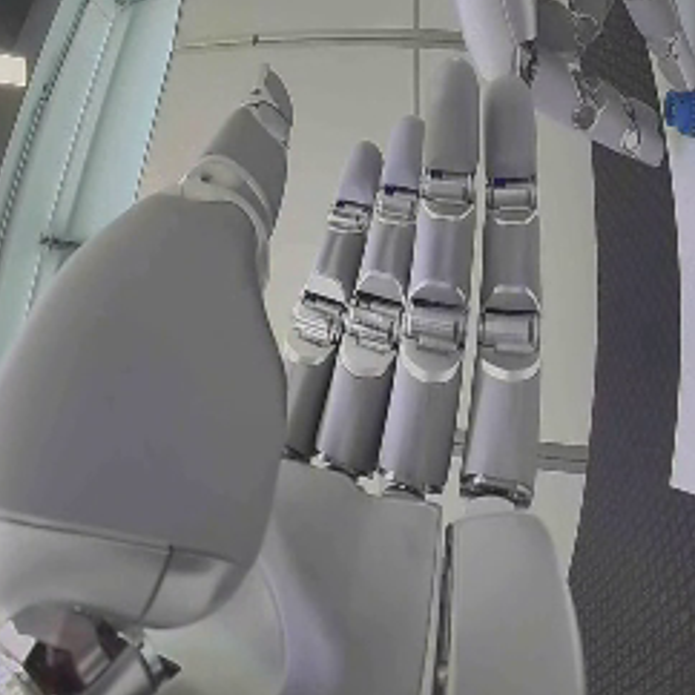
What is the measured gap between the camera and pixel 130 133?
1.204 meters

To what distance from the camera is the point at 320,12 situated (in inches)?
41.23

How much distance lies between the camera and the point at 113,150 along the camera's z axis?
3.996 ft

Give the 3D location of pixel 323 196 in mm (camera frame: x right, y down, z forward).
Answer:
(-60, -326, 1024)

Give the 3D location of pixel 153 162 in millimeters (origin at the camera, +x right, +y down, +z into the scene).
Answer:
(-652, -498, 1136)

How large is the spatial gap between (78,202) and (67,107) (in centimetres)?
34.9

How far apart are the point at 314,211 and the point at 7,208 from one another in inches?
49.37

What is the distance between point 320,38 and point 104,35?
103.4 centimetres

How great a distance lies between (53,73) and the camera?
1064 millimetres

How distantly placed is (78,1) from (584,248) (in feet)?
6.488

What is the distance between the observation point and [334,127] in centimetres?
103.5

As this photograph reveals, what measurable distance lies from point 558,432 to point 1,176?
1976mm

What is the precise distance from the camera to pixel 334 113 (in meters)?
1.036

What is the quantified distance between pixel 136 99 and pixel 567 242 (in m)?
1.531

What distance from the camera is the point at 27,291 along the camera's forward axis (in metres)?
1.259

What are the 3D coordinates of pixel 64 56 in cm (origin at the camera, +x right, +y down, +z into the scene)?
(-112.2, -92.7, 108.2)

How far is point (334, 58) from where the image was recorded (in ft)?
3.403

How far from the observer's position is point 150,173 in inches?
44.60
